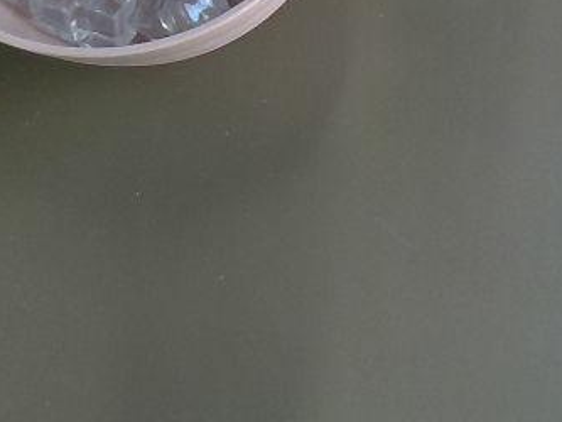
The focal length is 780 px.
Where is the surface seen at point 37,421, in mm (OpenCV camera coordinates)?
(-114, 100, 381)

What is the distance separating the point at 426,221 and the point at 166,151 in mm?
130

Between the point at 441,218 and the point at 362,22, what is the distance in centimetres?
10.3

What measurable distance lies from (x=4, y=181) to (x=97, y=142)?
4.9cm

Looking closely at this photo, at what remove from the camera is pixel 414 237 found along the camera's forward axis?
1.196 ft

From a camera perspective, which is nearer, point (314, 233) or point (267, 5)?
point (267, 5)

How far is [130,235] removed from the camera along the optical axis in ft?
1.26

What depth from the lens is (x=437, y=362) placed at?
357 millimetres

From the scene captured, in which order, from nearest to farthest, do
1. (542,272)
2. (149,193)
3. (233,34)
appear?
(233,34), (542,272), (149,193)

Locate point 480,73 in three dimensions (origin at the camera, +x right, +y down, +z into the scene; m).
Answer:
(0.095, -0.066, 0.368)

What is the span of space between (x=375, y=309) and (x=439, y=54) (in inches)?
4.97

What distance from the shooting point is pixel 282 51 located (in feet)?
1.26

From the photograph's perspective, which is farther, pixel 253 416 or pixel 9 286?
pixel 9 286

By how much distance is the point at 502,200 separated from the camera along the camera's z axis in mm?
360

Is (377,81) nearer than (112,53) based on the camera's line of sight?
No

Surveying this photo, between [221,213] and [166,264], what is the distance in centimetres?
3.6

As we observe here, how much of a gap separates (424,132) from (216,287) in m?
0.12

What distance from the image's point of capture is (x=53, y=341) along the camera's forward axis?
0.38 meters

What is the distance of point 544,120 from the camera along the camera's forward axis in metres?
0.36

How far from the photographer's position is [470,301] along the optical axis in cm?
35.7

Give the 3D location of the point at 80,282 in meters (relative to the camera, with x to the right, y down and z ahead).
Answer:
(-0.095, 0.035, 0.385)

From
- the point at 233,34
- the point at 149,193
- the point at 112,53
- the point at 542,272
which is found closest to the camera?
the point at 112,53

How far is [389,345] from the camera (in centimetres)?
36.1
